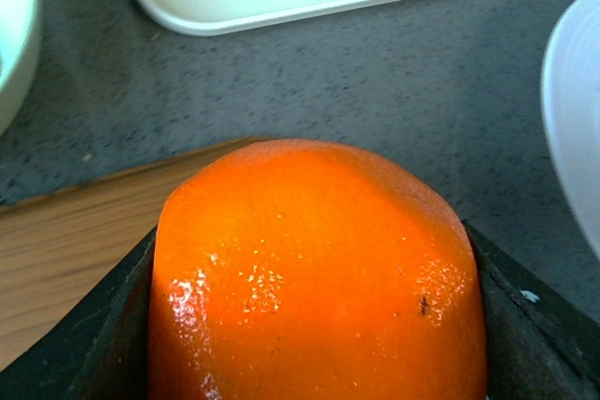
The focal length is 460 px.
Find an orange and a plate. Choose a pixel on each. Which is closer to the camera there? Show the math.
Orange: pixel (316, 281), depth ≈ 7.4 cm
Plate: pixel (589, 57), depth ≈ 21.5 cm
Compare the depths: 7.4 < 21.5
Closer to the camera: orange
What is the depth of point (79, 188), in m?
0.166
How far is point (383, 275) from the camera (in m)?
0.074
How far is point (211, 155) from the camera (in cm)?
17.9
